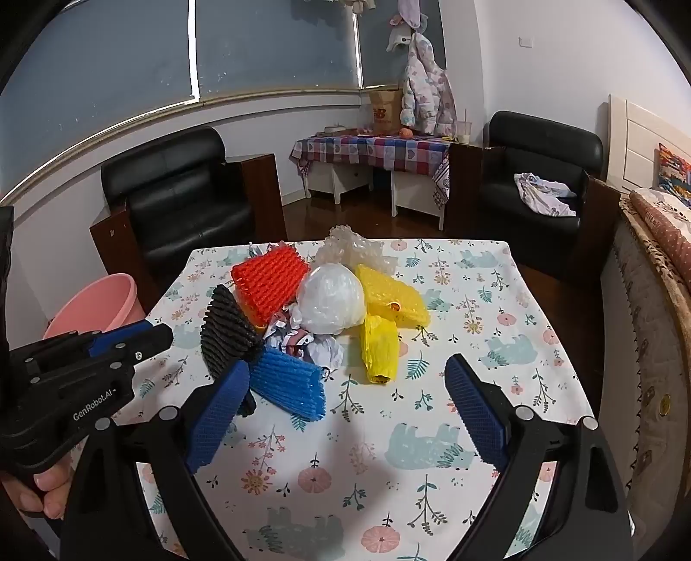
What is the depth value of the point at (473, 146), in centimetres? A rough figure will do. 106 centimetres
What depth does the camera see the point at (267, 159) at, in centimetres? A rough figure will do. 110 centimetres
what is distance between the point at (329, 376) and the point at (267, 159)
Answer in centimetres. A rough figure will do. 115 centimetres
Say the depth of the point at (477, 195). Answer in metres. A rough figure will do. 1.16 metres
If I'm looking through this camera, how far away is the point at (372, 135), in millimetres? 1633 millimetres
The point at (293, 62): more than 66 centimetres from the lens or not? yes
